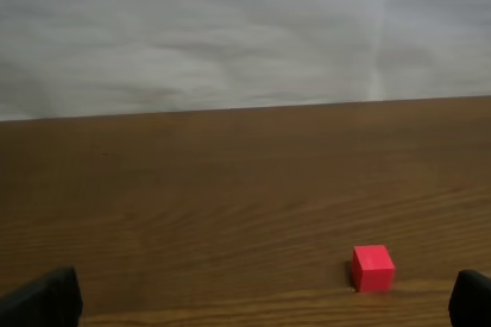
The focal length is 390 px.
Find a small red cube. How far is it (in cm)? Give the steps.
Position in the image: (372, 263)
Edges: (373, 245), (373, 290)
Size in pixels = 290 - 245 = 45 px
True size ≈ 3.6 cm
Distance from the camera = focal length × true size / size in pixels = 390 × 3.6 / 45 = 31.2 cm
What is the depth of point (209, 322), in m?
0.291
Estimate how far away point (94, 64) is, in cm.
59.8
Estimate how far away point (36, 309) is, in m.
0.084
